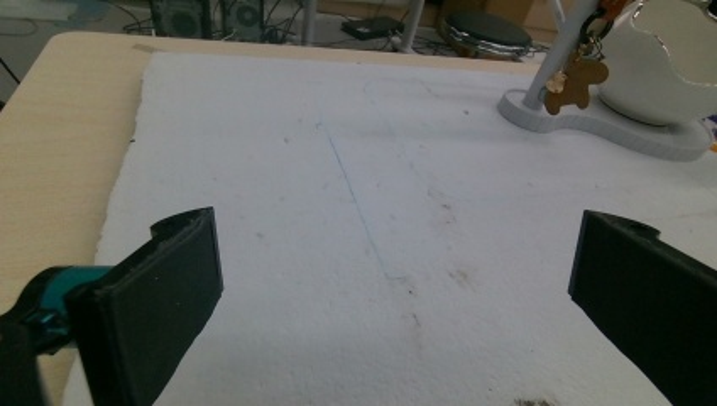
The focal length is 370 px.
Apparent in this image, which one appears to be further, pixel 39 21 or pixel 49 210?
pixel 39 21

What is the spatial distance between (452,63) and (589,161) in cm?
22.5

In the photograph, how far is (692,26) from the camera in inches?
14.87

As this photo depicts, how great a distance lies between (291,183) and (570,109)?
0.987 feet

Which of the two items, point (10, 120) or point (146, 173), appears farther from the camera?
point (10, 120)

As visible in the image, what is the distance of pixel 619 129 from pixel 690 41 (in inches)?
5.42

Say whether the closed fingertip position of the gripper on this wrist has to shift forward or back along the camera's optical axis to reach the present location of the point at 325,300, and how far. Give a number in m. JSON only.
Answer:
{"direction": "forward", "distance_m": 0.066}

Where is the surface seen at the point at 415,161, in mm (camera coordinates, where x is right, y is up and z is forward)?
(42, 31, 276)

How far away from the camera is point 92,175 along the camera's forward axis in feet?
0.77

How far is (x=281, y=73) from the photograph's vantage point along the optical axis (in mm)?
335

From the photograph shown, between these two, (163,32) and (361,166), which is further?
(163,32)

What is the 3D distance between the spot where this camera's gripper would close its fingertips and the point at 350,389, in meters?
0.08

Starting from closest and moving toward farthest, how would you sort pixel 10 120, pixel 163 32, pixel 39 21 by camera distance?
1. pixel 10 120
2. pixel 163 32
3. pixel 39 21

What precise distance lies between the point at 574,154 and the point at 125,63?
16.50 inches

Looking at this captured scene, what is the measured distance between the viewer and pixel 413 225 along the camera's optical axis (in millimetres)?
227

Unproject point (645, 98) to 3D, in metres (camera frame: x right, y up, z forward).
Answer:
(0.275, 0.100, 0.349)

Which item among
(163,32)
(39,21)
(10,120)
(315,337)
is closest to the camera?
(315,337)

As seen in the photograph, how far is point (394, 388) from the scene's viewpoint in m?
0.16

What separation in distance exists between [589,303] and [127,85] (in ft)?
1.19

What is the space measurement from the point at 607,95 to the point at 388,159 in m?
0.27

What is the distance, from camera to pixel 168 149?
0.771 ft

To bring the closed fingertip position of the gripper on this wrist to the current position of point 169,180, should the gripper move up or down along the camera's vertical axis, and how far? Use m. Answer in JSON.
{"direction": "up", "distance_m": 0.021}

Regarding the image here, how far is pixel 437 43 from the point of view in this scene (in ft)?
7.71

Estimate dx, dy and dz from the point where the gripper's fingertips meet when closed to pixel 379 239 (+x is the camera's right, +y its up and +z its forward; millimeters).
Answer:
(2, -14, 100)

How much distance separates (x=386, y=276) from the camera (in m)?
0.20

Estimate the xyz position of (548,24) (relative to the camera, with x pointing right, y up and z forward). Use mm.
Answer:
(1417, 1332, 2717)

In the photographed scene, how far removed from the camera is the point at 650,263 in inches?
2.81
